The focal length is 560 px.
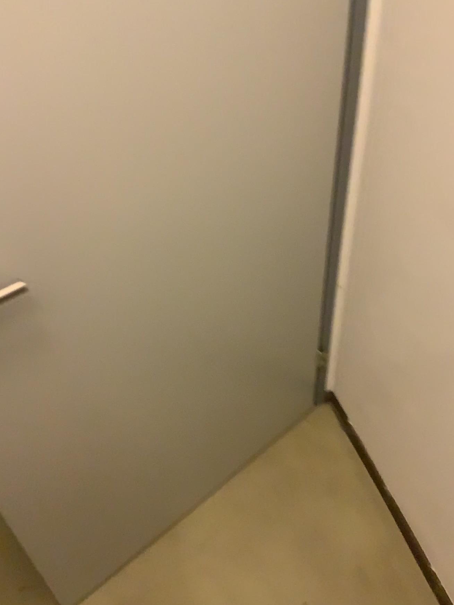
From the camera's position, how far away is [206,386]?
1345 millimetres

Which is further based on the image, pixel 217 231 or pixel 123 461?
pixel 123 461

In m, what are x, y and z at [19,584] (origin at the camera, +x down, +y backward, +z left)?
(0.74, -1.48, 0.54)

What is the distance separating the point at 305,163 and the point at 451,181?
0.33m

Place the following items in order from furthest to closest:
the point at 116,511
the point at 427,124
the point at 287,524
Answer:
1. the point at 287,524
2. the point at 116,511
3. the point at 427,124

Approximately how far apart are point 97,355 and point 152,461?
1.39 ft

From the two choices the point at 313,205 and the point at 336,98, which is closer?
the point at 336,98

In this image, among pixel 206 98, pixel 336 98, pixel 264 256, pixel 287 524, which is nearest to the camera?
pixel 206 98

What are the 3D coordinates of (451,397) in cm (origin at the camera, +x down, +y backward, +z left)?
(19, -111, -45)

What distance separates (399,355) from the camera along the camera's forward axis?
1.29m

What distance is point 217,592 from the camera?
4.66 feet

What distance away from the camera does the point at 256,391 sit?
1.53m

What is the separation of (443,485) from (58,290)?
0.92 meters

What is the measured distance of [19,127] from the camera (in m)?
0.72

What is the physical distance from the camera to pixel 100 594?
143 centimetres

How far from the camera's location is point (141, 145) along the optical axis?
2.84ft

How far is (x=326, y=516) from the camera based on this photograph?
1.56m

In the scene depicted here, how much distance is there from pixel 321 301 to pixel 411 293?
386mm

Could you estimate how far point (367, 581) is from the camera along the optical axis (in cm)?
143

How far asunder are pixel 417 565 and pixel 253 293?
0.82 metres

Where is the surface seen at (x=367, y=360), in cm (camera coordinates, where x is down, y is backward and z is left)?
(15, -148, -37)

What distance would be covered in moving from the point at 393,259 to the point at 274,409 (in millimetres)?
654

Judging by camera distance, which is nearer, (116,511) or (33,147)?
(33,147)
